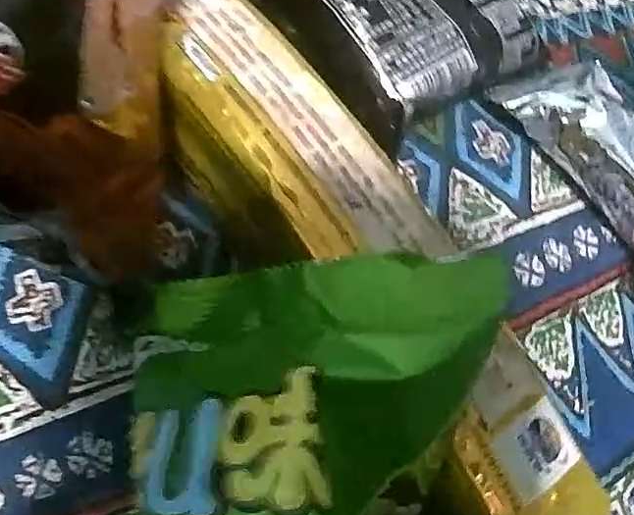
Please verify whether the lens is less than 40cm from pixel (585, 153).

yes

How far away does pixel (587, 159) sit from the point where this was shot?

Around 17.9cm.

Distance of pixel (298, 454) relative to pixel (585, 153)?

Roughly 14.5cm.

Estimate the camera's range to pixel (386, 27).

The depth is 15.7cm.

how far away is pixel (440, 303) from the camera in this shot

Its depth is about 9.8cm.

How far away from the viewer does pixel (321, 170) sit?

It's 13.0cm away.

